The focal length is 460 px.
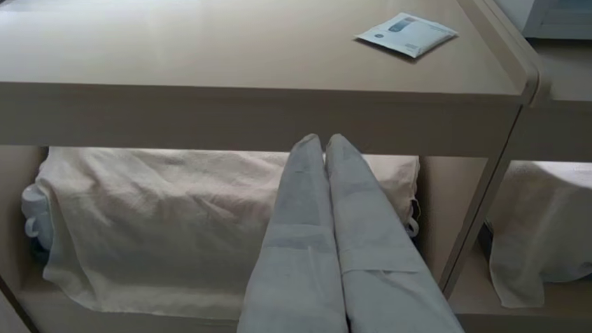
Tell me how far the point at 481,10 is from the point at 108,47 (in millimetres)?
545

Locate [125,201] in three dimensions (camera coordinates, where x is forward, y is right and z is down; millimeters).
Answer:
(869, -329, 67)

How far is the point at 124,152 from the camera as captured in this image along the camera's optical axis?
2.968ft

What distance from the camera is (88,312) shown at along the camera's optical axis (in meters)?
0.90

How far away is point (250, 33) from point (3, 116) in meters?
0.35

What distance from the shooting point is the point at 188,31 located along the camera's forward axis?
2.185ft

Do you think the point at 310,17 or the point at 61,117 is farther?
the point at 310,17

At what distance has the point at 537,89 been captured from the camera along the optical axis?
1.803ft

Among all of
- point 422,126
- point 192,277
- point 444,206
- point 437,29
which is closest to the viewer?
point 422,126

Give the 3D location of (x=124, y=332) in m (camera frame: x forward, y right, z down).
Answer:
(0.951, -0.367, 0.354)

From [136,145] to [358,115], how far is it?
0.30 metres

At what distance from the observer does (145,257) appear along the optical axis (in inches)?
35.43

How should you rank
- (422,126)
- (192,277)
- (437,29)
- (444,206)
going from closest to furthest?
(422,126)
(437,29)
(444,206)
(192,277)

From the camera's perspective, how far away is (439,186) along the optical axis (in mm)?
832

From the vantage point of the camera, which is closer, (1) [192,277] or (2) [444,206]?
(2) [444,206]

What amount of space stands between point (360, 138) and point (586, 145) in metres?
0.30

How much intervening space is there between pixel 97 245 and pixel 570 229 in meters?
0.91

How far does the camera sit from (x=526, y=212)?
0.90m

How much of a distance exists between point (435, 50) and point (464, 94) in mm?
113

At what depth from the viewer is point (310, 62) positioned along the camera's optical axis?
0.60m

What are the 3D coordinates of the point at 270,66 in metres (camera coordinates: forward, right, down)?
(0.591, -0.034, -0.128)

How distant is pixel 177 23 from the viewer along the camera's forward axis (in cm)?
68.6

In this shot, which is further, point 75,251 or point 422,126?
point 75,251
